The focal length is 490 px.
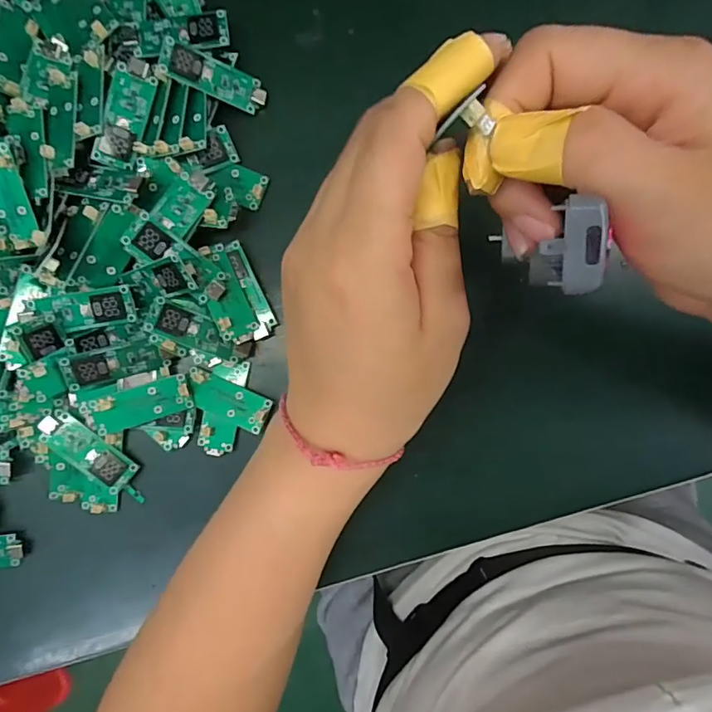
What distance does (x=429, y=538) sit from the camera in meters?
0.25

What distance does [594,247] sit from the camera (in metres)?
0.12

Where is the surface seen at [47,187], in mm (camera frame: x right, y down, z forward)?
(-149, -82, 237)

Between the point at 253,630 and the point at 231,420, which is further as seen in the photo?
the point at 231,420

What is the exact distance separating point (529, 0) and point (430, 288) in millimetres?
214

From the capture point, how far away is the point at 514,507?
251 millimetres

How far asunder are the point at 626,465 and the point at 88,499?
27.9 centimetres

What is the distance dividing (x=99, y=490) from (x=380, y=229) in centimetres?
21.9

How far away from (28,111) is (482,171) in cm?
22.8

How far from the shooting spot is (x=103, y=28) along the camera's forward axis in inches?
9.30

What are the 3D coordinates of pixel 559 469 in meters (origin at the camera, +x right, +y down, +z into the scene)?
(0.105, 0.058, 0.251)

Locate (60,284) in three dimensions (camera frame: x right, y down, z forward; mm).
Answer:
(-139, -34, 231)

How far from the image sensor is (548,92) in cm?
13.4

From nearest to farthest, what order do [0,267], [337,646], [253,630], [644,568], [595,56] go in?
[595,56]
[253,630]
[0,267]
[644,568]
[337,646]

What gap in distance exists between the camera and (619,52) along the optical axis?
0.13 m

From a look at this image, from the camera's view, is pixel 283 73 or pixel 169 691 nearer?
pixel 169 691

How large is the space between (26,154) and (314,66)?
148mm

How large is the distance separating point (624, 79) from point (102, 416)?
251mm

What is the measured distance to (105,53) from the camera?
0.776ft

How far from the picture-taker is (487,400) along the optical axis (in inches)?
9.96

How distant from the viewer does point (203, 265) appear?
23.8cm

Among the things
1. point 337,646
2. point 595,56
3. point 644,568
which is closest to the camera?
point 595,56

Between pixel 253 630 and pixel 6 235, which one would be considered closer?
pixel 253 630
